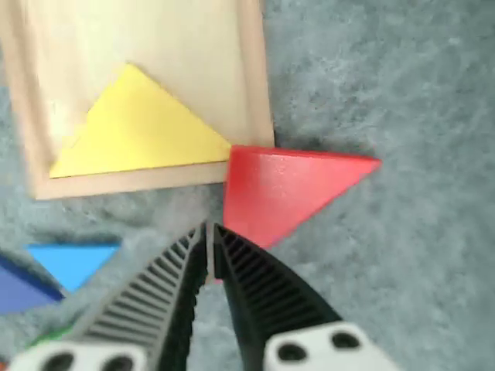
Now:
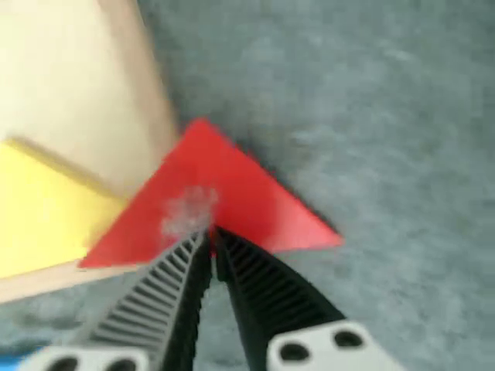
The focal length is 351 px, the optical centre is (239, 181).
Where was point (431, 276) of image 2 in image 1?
[446, 221]
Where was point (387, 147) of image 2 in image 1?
[423, 112]
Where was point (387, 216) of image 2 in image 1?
[417, 168]
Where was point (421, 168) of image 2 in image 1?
[448, 132]
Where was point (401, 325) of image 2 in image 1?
[418, 261]
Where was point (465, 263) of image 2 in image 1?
[474, 213]
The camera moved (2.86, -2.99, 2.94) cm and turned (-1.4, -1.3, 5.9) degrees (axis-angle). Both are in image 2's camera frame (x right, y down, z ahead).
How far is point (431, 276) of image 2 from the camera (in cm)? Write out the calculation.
Match in image 1: (446, 221)
Lens distortion: small
With the camera's turn undone = (446, 221) rotated by (1.4, 1.3, -5.9) degrees = (459, 191)
Shift in y = 191 - 276 = -85 px
Pixels from centre = 191 - 181 = 10 px
Depth = (focal length × move down - pixels from centre × move ahead) / shift = (351 × (-2.99) - 10 × 2.94) / (-85) = (-1049.49 - 29.4) / (-85) = -1078.89 / (-85) = 12.7 cm
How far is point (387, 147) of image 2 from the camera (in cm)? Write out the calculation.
Match in image 1: (423, 112)
Lens distortion: small
With the camera's turn undone = (423, 112) rotated by (1.4, 1.3, -5.9) degrees = (426, 83)
Shift in y = 83 - 147 = -64 px
Pixels from centre = 83 - 181 = -98 px
Depth = (focal length × move down - pixels from centre × move ahead) / shift = (351 × (-2.99) - (-98) × 2.94) / (-64) = (-1049.49 - (-288.12)) / (-64) = -761.37 / (-64) = 11.9 cm
